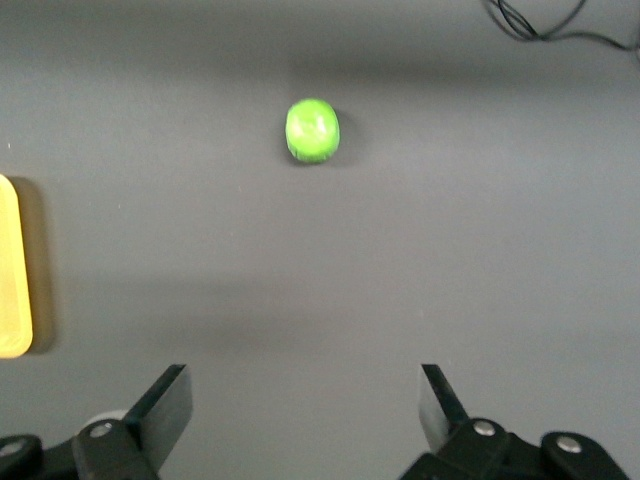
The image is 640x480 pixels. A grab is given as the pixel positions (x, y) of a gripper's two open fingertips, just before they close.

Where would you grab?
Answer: [[280, 132], [346, 133]]

